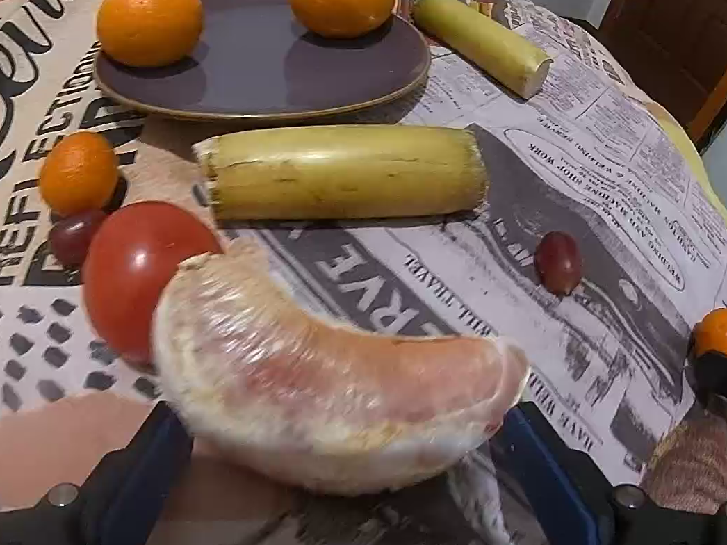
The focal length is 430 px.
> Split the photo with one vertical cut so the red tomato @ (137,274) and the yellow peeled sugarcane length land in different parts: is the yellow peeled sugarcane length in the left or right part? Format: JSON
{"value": "right"}
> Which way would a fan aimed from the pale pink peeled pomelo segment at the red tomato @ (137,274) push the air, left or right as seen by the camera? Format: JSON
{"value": "left"}
